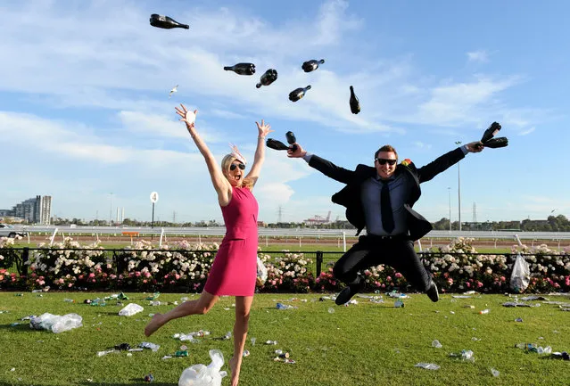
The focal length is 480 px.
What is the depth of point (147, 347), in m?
5.71
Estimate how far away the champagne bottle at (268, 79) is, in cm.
479.7
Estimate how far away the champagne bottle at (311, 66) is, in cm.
501.6
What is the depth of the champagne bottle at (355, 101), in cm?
494.1
